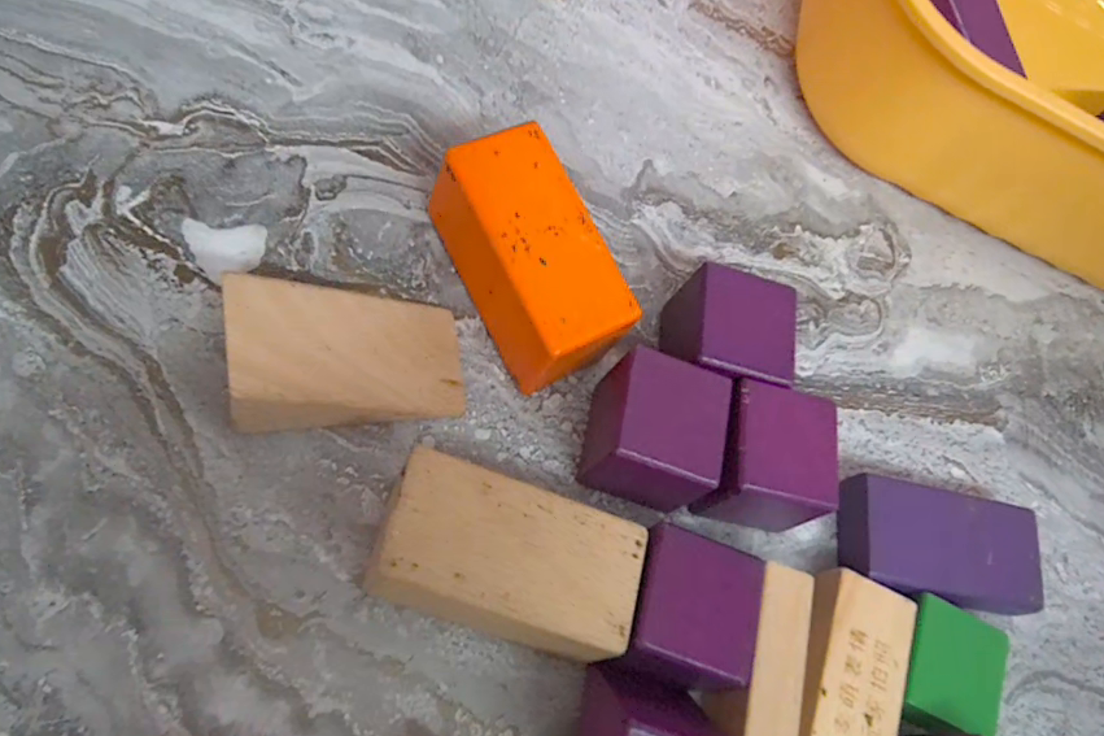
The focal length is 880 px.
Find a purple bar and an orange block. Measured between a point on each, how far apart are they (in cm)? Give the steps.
Purple bar: pixel (780, 469), depth ≈ 22.8 cm
Orange block: pixel (554, 301), depth ≈ 22.2 cm
Gap in the image plane ≈ 7.1 cm
Depth gap = 22.8 − 22.2 = 0.6 cm
Distance = √(gap in the image plane² + depth gap²) = √(7.1² + 0.6²) = 7.1 cm
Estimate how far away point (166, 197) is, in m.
0.23
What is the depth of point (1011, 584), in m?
0.26
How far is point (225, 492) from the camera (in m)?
0.21
